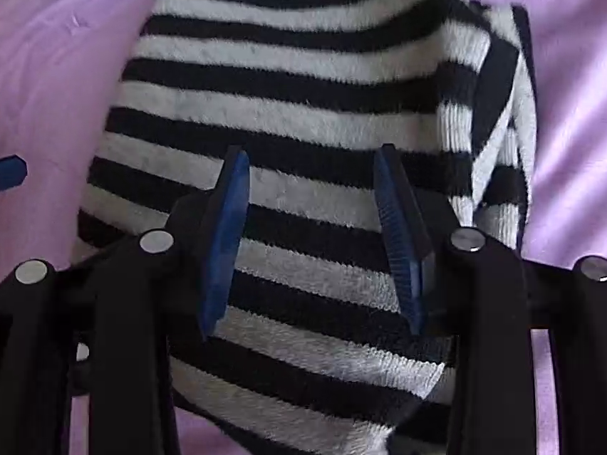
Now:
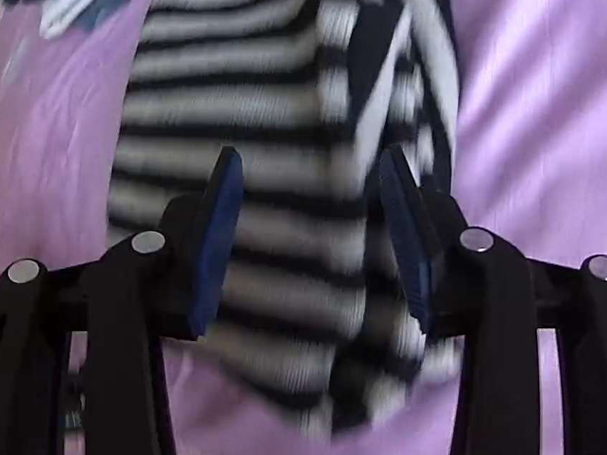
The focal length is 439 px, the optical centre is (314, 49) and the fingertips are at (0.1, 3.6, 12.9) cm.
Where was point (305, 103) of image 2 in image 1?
[393, 126]
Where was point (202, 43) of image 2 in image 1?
[239, 31]
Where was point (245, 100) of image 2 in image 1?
[298, 109]
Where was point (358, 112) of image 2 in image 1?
[479, 150]
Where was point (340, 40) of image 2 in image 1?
[474, 66]
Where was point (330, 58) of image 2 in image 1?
[456, 82]
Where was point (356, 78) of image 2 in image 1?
[478, 112]
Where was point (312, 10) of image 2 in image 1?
[422, 24]
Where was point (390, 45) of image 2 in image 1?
[512, 85]
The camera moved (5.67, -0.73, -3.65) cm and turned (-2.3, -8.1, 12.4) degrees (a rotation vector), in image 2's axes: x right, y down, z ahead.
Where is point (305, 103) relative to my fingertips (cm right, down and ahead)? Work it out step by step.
In image 1: (393, 126)
Lens distortion: small
Corrected for the turn = (393, 126) rotated by (2.3, 8.1, -12.4) degrees = (472, 85)
Shift in x = 472 − 305 = 167 px
Pixels from centre = 472 − 314 = 158 px
Depth = (focal length × move right − pixels from centre × move ahead) ÷ shift = (439 × 5.67 − 158 × (-3.65)) ÷ 167 = (2489.13 − (-576.7)) ÷ 167 = 3065.83 ÷ 167 = 18.4 cm
Right of the camera = (x − centre x) × depth ÷ focal length = (305 − 314) × 18.4 ÷ 439 = -0.4 cm
Down from the camera = (y − centre y) × depth ÷ focal length = (103 − 49) × 18.4 ÷ 439 = 2.3 cm
From the fingertips = (right, down, depth) − fingertips = (-0.4, 2.3, 18.4) − (0.1, 3.6, 12.9) = (-0.5, -1.3, 5.5) cm
Between the fingers? no
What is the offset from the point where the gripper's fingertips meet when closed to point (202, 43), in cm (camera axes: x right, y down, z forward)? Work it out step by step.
In image 1: (239, 31)
Lens distortion: small
Corrected for the turn = (239, 31) rotated by (2.3, 8.1, -12.4) degrees = (297, 23)
Shift in x = 297 − 202 = 95 px
Pixels from centre = 297 − 314 = -17 px
Depth = (focal length × move right − pixels from centre × move ahead) ÷ shift = (439 × 5.67 − (-17) × (-3.65)) ÷ 95 = (2489.13 − 62.05) ÷ 95 = 2427.08 ÷ 95 = 25.5 cm
Right of the camera = (x − centre x) × depth ÷ focal length = (202 − 314) × 25.5 ÷ 439 = -6.5 cm
Down from the camera = (y − centre y) × depth ÷ focal length = (43 − 49) × 25.5 ÷ 439 = -0.3 cm
From the fingertips = (right, down, depth) − fingertips = (-6.5, -0.3, 25.5) − (0.1, 3.6, 12.9) = (-6.6, -3.9, 12.6) cm
Between the fingers? no
